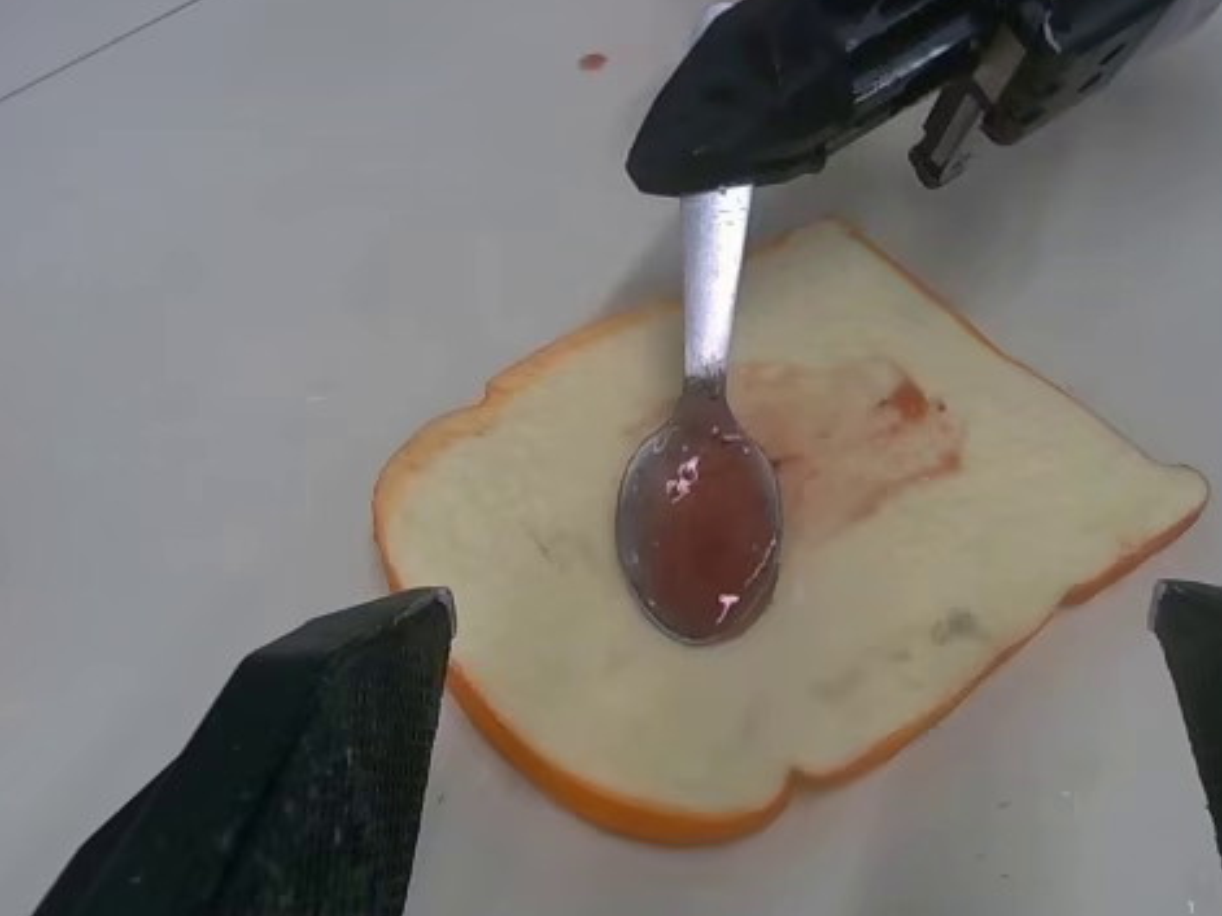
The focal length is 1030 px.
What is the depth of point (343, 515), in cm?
19.9
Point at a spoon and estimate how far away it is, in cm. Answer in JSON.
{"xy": [701, 483], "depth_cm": 18.0}
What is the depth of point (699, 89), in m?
0.184
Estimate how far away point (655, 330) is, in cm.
22.1
